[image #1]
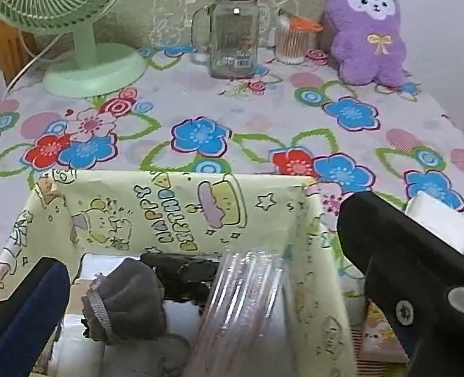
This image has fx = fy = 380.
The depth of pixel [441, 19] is 646 mm.
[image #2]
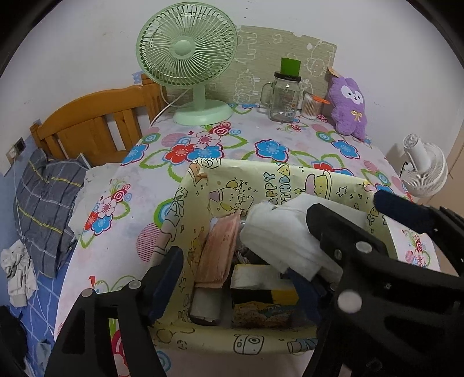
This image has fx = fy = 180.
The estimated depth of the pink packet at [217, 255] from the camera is 172 mm.
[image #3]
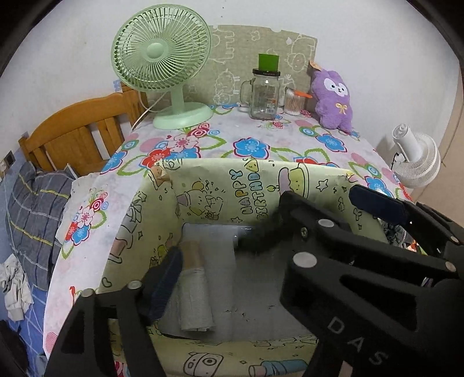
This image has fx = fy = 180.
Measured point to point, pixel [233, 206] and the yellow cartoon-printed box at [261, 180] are 40 mm apart.
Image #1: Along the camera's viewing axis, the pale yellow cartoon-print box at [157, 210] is 265 mm out.
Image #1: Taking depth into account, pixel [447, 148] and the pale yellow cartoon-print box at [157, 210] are 405 mm apart.
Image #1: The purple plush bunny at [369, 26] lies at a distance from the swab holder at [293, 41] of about 133 mm.
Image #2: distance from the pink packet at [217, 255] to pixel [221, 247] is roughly 9 mm
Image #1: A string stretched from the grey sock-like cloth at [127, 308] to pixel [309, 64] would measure 537 mm.
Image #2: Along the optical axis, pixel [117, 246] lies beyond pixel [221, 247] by 29 mm.
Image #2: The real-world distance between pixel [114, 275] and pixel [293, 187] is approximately 243 mm.
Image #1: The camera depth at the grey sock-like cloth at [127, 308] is 226 mm.
